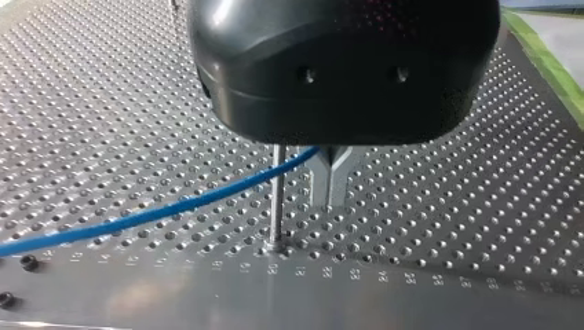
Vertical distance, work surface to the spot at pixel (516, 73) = 0.0 centimetres
